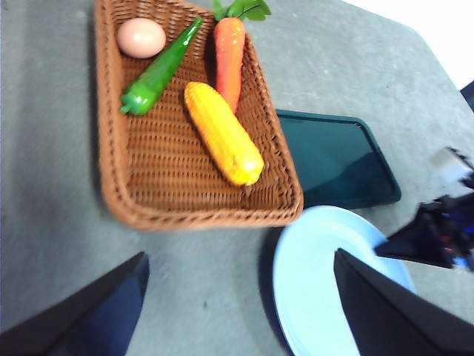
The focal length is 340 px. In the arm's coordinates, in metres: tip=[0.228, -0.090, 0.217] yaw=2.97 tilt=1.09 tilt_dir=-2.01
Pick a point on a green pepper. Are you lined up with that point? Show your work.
Green pepper: pixel (144, 92)
Where the gripper would land if lowered straight down: below the image
Error right in the image ~ -0.046 m
Error up in the image ~ 0.230 m
Image right, in the arm's axes = (cos(yaw), sin(yaw)) = (cos(2.97), sin(2.97)) = (-0.985, 0.171)
Image up, in the arm's axes = (-sin(yaw), cos(yaw)) = (-0.171, -0.985)
Move = error right * image right + error up * image up = -0.046 * (-0.985, 0.171) + 0.230 * (-0.171, -0.985) = (0.006, -0.234) m
New position = tip + move = (0.228, -0.090) + (0.006, -0.234) = (0.234, -0.324) m
Length of the move = sqrt(0.006**2 + (-0.234)**2) = 0.234 m
Lined up (within 0.02 m)? 0.234 >= 0.02, so no
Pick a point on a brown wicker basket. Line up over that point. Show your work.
Brown wicker basket: pixel (164, 183)
Where the gripper would land if lowered straight down: below the image
Error right in the image ~ -0.004 m
Error up in the image ~ 0.157 m
Image right, in the arm's axes = (cos(yaw), sin(yaw)) = (cos(2.97), sin(2.97)) = (-0.985, 0.171)
Image up, in the arm's axes = (-sin(yaw), cos(yaw)) = (-0.171, -0.985)
Move = error right * image right + error up * image up = -0.004 * (-0.985, 0.171) + 0.157 * (-0.171, -0.985) = (-0.023, -0.155) m
New position = tip + move = (0.228, -0.090) + (-0.023, -0.155) = (0.205, -0.245) m
Length of the move = sqrt((-0.023)**2 + (-0.155)**2) = 0.157 m
Lined up already (within 0.02 m)? 0.157 >= 0.02, so no
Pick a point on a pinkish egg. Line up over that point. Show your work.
Pinkish egg: pixel (141, 36)
Where the gripper would land if lowered straight down: below the image
Error right in the image ~ -0.065 m
Error up in the image ~ 0.312 m
Image right, in the arm's axes = (cos(yaw), sin(yaw)) = (cos(2.97), sin(2.97)) = (-0.985, 0.171)
Image up, in the arm's axes = (-sin(yaw), cos(yaw)) = (-0.171, -0.985)
Move = error right * image right + error up * image up = -0.065 * (-0.985, 0.171) + 0.312 * (-0.171, -0.985) = (0.011, -0.318) m
New position = tip + move = (0.228, -0.090) + (0.011, -0.318) = (0.239, -0.408) m
Length of the move = sqrt(0.011**2 + (-0.318)**2) = 0.318 m
Lined up already (within 0.02 m)? 0.318 >= 0.02, so no
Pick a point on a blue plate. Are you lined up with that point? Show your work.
Blue plate: pixel (313, 322)
Where the gripper would land if lowered straight down: below the image
Error right in the image ~ 0.180 m
Error up in the image ~ 0.047 m
Image right, in the arm's axes = (cos(yaw), sin(yaw)) = (cos(2.97), sin(2.97)) = (-0.985, 0.171)
Image up, in the arm's axes = (-sin(yaw), cos(yaw)) = (-0.171, -0.985)
Move = error right * image right + error up * image up = 0.180 * (-0.985, 0.171) + 0.047 * (-0.171, -0.985) = (-0.185, -0.016) m
New position = tip + move = (0.228, -0.090) + (-0.185, -0.016) = (0.043, -0.106) m
Length of the move = sqrt((-0.185)**2 + (-0.016)**2) = 0.186 m
Lined up (within 0.02 m)? 0.186 >= 0.02, so no
